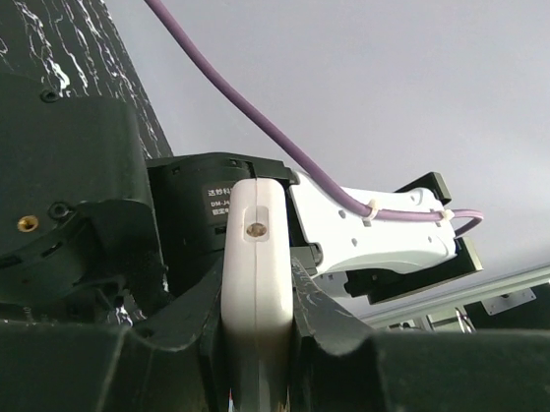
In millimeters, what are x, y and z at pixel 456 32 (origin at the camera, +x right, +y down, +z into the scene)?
(353, -338, 759)

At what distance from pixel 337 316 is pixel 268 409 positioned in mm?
37

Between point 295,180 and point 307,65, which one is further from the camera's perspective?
point 307,65

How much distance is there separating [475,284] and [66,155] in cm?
95.3

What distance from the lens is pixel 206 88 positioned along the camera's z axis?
826mm

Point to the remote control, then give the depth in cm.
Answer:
(257, 287), 8.7 cm

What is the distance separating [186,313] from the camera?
0.282ft

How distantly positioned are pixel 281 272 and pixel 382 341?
0.056 meters

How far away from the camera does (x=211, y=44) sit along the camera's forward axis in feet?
2.637

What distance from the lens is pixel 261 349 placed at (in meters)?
0.087

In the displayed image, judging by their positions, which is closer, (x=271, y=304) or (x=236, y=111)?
(x=271, y=304)

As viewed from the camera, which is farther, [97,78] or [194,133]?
[194,133]

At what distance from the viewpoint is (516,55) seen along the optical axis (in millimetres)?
758

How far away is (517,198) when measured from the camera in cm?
82.8

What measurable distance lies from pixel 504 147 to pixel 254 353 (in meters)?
0.876

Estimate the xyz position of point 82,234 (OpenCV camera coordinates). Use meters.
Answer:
(-0.058, 0.009, 0.112)

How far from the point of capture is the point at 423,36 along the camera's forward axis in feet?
2.513

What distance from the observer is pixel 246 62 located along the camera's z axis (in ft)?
2.649
